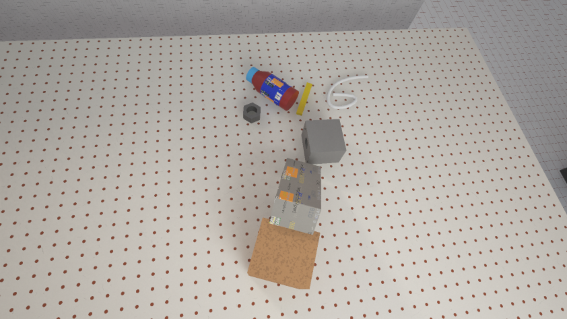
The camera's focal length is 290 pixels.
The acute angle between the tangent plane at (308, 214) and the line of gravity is 43 deg.
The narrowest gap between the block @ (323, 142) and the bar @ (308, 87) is 4.2 centimeters.
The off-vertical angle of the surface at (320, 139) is 90 deg.
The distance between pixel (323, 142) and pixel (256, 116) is 13.8 centimeters.
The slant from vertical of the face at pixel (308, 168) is 47 deg.
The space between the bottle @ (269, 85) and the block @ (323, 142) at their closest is 5.4 centimeters.
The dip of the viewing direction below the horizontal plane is 65 deg.
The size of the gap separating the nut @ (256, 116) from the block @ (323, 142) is 8.5 centimeters.
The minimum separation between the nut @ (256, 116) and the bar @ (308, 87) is 7.0 centimeters.
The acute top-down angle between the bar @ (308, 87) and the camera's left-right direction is 73 deg.
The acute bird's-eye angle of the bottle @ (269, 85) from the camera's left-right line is 36 deg.
